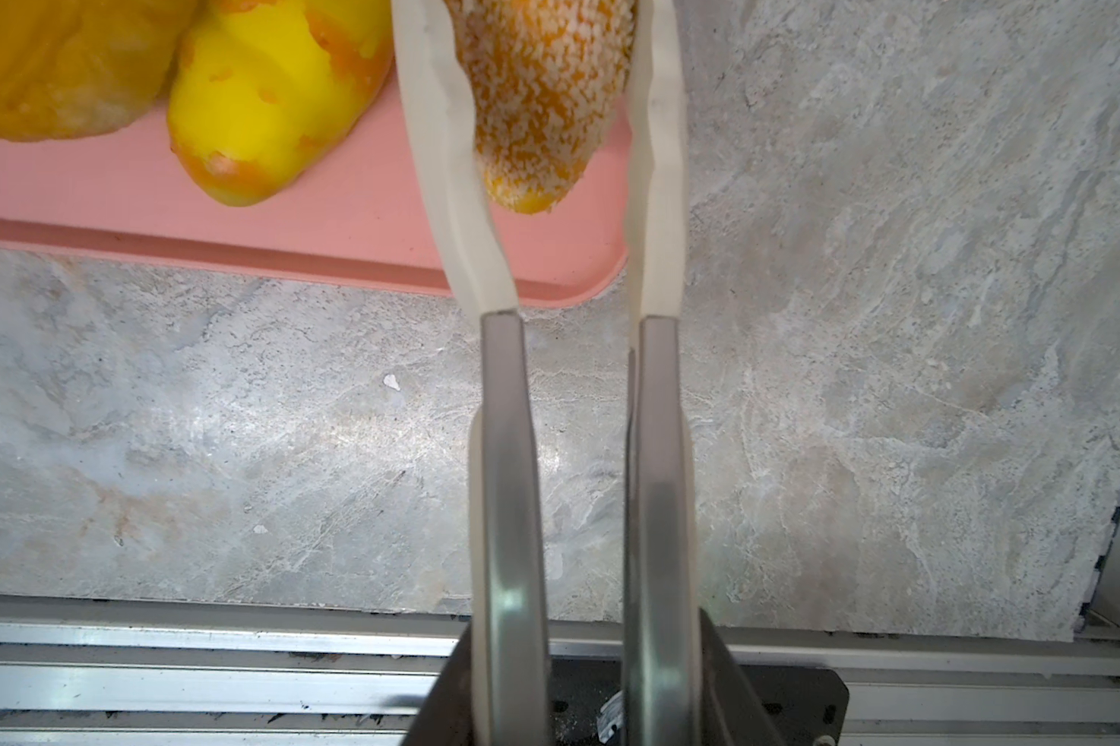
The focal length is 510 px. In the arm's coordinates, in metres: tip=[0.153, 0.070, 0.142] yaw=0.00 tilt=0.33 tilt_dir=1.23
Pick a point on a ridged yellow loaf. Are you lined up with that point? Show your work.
Ridged yellow loaf: at (273, 61)
Going straight down, the gripper lands at: (549, 417)
Error right in the picture ≈ -0.083 m
Error up in the picture ≈ 0.120 m
Picture right, in the arm's axes = (cos(yaw), sin(yaw)) = (cos(0.00), sin(0.00)) = (1.000, 0.000)
Picture up, in the arm's axes = (-sin(yaw), cos(yaw)) = (0.000, 1.000)
Move = error right × picture right + error up × picture up = -0.083 × (1.000, 0.000) + 0.120 × (0.000, 1.000) = (-0.083, 0.120) m
New position = tip + move = (0.153, 0.070) + (-0.083, 0.120) = (0.070, 0.190) m
Length of the move = √((-0.083)² + 0.120²) = 0.146 m
Lined up (within 0.02 m)? 0.146 ≥ 0.02, so no
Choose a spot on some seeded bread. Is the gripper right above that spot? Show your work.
Seeded bread: at (558, 13)
Going straight down, the gripper lands at: (549, 417)
Error right in the picture ≈ -0.001 m
Error up in the picture ≈ 0.111 m
Picture right, in the arm's axes = (cos(yaw), sin(yaw)) = (cos(0.00), sin(0.00)) = (1.000, 0.000)
Picture up, in the arm's axes = (-sin(yaw), cos(yaw)) = (0.000, 1.000)
Move = error right × picture right + error up × picture up = -0.001 × (1.000, 0.000) + 0.111 × (0.000, 1.000) = (-0.001, 0.111) m
New position = tip + move = (0.153, 0.070) + (-0.001, 0.111) = (0.152, 0.181) m
Length of the move = √((-0.001)² + 0.111²) = 0.111 m
Lined up (within 0.02 m)? 0.111 ≥ 0.02, so no
